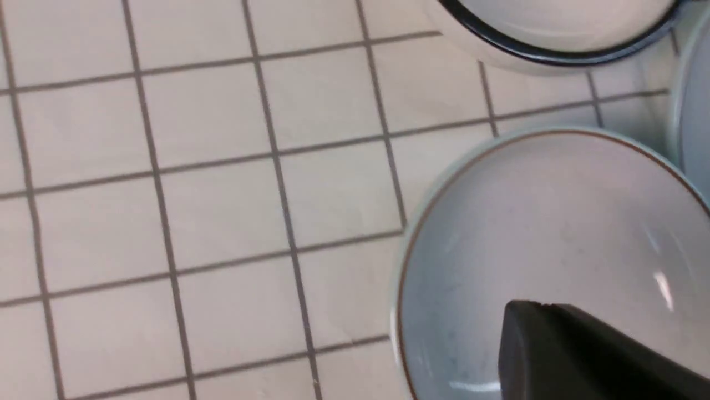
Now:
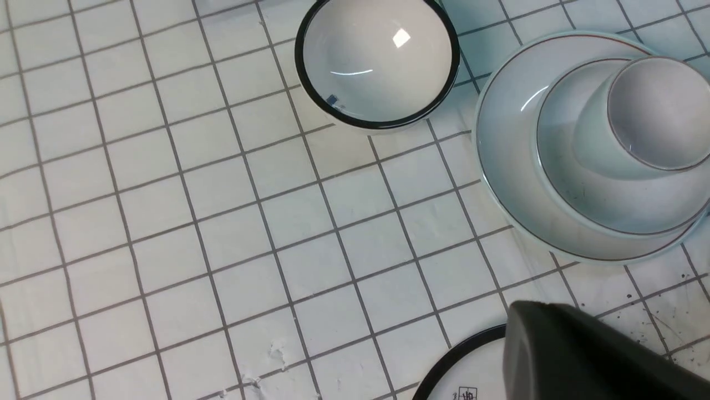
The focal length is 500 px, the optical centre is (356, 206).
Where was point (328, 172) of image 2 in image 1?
[404, 123]
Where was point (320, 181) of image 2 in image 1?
[389, 136]
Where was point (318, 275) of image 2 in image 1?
[364, 303]
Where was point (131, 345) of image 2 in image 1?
[14, 383]
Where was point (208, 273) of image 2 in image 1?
[170, 274]
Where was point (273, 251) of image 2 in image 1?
[291, 251]
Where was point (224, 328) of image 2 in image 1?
[187, 374]
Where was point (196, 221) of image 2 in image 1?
[158, 171]
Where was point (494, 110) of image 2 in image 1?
[707, 64]
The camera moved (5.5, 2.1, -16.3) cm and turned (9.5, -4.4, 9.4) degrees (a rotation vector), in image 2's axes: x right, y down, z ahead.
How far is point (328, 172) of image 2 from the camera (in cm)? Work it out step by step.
In image 1: (404, 123)
Lens distortion: small
With the camera's turn undone = (404, 123) rotated by (-9.5, 4.4, -9.4) degrees = (435, 196)
Parallax in x = 435 − 328 = 107 px
Pixels from centre = 435 − 356 = 79 px
Depth = (focal length × move right − pixels from centre × move ahead) / parallax = (500 × 5.5 − 79 × (-16.3)) / 107 = (2750 − (-1287.7)) / 107 = 4037.7 / 107 = 37.7 cm
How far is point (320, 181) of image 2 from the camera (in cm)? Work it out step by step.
In image 1: (389, 136)
Lens distortion: small
With the camera's turn undone = (389, 136) rotated by (-9.5, 4.4, -9.4) degrees = (422, 211)
Parallax in x = 422 − 320 = 102 px
Pixels from centre = 422 − 356 = 66 px
Depth = (focal length × move right − pixels from centre × move ahead) / parallax = (500 × 5.5 − 66 × (-16.3)) / 102 = (2750 − (-1075.8)) / 102 = 3825.8 / 102 = 37.5 cm
